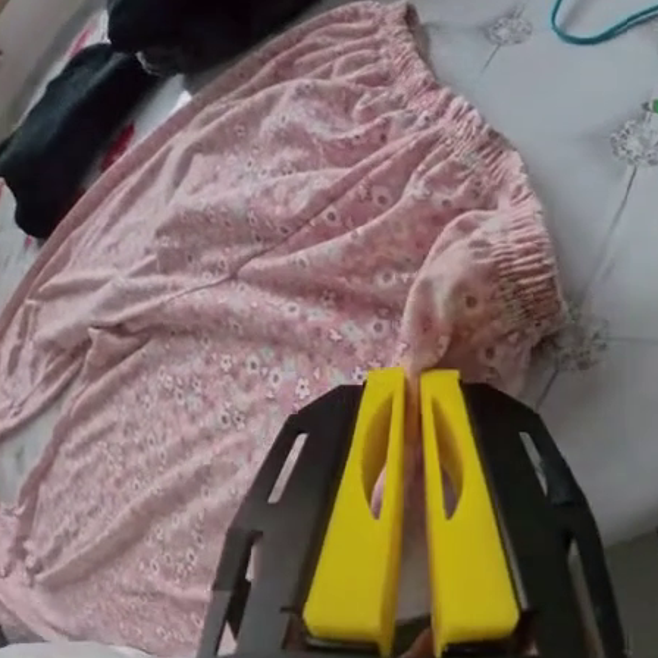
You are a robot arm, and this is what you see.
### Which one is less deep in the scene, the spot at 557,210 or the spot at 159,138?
The spot at 557,210.

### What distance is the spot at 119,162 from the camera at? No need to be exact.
About 22 inches.

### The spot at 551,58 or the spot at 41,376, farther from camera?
The spot at 41,376.

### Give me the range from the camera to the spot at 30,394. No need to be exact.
About 23 inches.

